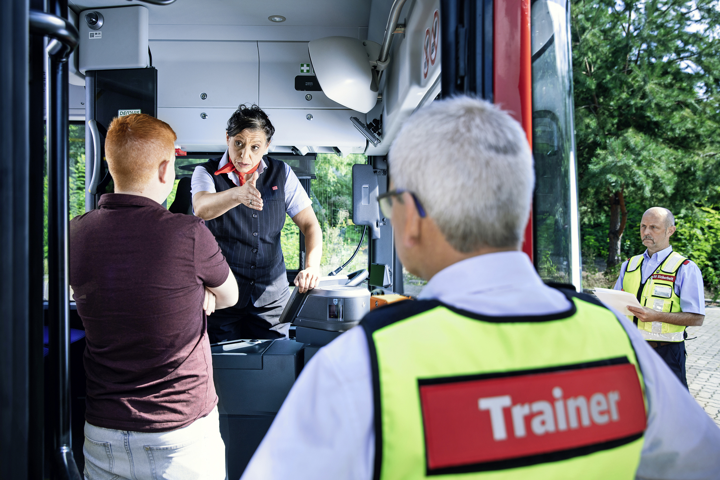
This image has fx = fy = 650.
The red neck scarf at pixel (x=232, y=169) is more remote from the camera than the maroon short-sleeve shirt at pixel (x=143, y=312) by 1.15 m.
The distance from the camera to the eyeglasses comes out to 1.31 m.
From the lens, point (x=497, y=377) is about 1.18 m away.
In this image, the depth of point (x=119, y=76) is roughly 2.80 m.
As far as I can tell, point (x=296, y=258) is 4.22 m from the camera.
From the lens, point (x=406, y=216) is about 1.27 m away.
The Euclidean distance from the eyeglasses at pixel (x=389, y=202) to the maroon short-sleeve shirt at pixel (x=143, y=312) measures 0.87 m.
